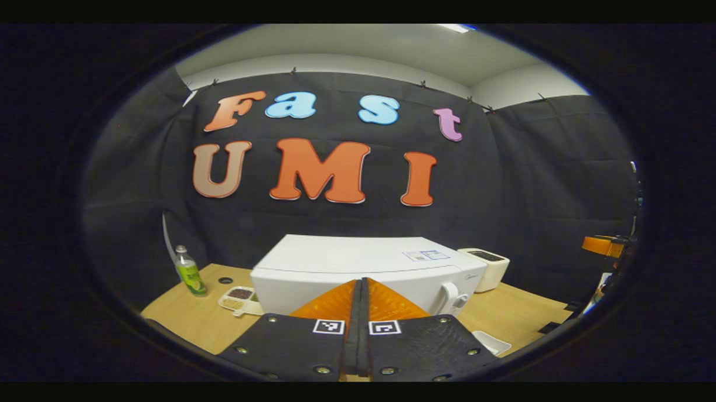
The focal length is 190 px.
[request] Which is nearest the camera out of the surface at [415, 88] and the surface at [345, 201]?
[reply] surface at [345, 201]
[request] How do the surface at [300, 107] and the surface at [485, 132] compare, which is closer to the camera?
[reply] surface at [300, 107]
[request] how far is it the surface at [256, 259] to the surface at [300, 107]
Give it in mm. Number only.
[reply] 870
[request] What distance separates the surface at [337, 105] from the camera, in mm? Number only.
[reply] 843
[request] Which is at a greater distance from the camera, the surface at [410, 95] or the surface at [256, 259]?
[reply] surface at [410, 95]
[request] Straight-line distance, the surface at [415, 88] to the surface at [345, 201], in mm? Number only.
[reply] 939
